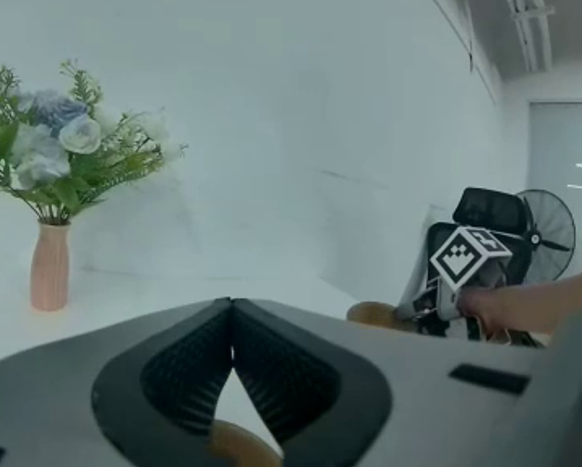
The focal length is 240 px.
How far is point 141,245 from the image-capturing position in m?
0.43

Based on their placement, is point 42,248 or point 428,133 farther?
point 428,133

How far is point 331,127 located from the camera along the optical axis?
0.64 metres

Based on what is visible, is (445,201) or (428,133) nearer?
(428,133)

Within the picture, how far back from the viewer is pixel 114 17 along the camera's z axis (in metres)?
0.25

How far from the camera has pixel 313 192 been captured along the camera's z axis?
26.11 inches

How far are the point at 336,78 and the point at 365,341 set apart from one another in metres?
0.71

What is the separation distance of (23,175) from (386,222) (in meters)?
0.99

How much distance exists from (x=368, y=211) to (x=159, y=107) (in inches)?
27.95

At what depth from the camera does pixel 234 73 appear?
1.434ft

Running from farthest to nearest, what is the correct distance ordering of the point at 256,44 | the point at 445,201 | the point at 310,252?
1. the point at 445,201
2. the point at 310,252
3. the point at 256,44

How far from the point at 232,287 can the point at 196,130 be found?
35.2 centimetres

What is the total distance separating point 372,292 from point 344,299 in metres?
0.40

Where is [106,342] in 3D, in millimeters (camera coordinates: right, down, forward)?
(-57, 39, 65)

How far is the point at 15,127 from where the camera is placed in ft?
0.37

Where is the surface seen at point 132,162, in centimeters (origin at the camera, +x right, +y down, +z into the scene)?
(-21.4, -9.0, 27.5)

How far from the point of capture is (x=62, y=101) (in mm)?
159

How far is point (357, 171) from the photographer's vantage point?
0.75m

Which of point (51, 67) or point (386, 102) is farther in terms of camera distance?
point (386, 102)

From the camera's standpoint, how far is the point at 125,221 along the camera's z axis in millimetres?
400

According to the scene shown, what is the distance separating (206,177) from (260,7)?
43.3cm

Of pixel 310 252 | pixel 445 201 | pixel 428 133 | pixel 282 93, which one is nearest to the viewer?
pixel 282 93

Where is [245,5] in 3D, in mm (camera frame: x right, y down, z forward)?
(-76, -510, 397)
